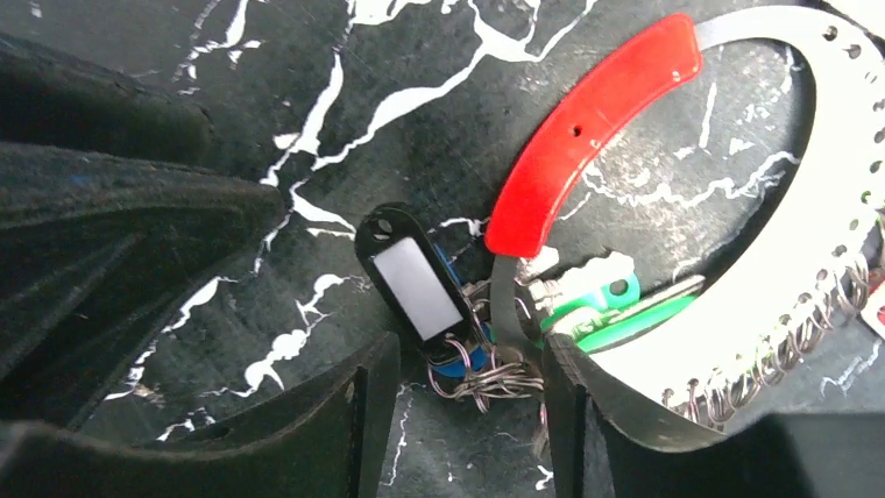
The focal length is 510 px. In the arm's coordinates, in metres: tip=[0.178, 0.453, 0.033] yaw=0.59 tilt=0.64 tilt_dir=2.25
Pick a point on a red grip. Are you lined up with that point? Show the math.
Red grip: pixel (656, 61)
Going straight down, the gripper lands at: (470, 334)
Offset right in the image ≈ 0.051 m
Offset up in the image ≈ 0.078 m
Image right, in the arm's axes = (cos(yaw), sin(yaw)) = (cos(0.59), sin(0.59)) = (0.831, 0.556)
Image up, in the arm's axes = (-sin(yaw), cos(yaw)) = (-0.556, 0.831)
Move = offset right × image right + offset up × image up = 0.051 × (0.831, 0.556) + 0.078 × (-0.556, 0.831) = (-0.001, 0.093) m
Target = tip + move = (0.178, 0.453) + (-0.001, 0.093) = (0.177, 0.546) m
Distance to move = √((-0.001)² + 0.093²) = 0.093 m
Lined up (within 0.02 m)? 0.093 ≥ 0.02, so no
